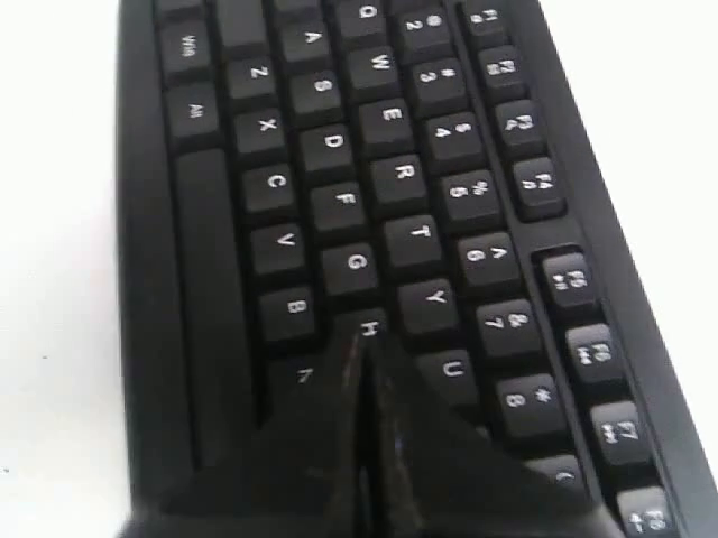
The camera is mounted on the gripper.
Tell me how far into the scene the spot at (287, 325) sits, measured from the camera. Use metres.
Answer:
Looks like 0.151 m.
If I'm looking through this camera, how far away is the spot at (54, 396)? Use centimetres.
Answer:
About 16.8 cm.
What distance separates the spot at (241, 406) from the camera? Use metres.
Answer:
0.146 m or so.
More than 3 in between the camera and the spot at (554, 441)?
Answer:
Yes.
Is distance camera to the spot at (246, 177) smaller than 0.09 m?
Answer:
No.
